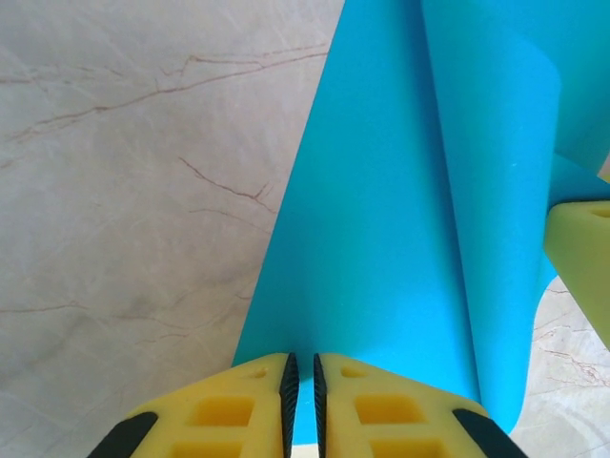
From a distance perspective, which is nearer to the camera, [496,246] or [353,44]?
[353,44]

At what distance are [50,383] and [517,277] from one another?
4.74 inches

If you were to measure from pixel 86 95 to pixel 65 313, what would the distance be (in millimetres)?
39

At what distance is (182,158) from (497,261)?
8.8 centimetres

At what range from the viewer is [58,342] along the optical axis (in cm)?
6.9

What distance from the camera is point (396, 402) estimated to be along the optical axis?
7.0cm

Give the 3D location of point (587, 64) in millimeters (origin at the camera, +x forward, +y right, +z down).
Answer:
(100, 78, -45)

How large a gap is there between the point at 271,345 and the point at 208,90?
0.057 meters

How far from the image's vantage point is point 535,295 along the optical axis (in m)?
0.121

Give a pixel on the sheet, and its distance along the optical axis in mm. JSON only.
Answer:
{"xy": [399, 210], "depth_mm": 89}

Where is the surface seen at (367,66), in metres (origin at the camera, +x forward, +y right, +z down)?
(0.076, 0.014, -0.033)

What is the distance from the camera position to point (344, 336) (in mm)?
95

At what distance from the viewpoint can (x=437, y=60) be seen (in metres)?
0.080

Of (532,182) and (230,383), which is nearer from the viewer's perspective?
(230,383)

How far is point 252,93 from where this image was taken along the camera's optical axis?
0.226 ft

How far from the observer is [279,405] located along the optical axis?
66 millimetres

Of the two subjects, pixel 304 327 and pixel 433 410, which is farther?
pixel 304 327

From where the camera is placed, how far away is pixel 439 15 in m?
0.077
